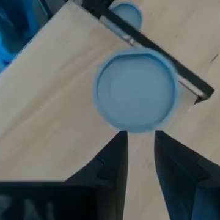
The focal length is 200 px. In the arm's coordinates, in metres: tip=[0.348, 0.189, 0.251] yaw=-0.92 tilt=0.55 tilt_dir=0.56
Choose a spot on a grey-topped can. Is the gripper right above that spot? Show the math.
Grey-topped can: pixel (137, 90)
Where the gripper would land: (118, 146)
Error right in the image: about 0.003 m
Error up in the image: about 0.038 m
Image right, in the arm's axes = (cos(yaw), sin(yaw)) = (cos(-0.92), sin(-0.92)) = (0.606, -0.796)
Image up, in the arm's axes = (-sin(yaw), cos(yaw)) = (0.796, 0.606)
Move = error right * image right + error up * image up = 0.003 * (0.606, -0.796) + 0.038 * (0.796, 0.606) = (0.032, 0.021) m
Goal = tip + move = (0.348, 0.189) + (0.032, 0.021) = (0.380, 0.210) m
Distance to move = sqrt(0.032^2 + 0.021^2) = 0.038 m
Lined up (within 0.02 m)? 0.038 >= 0.02, so no
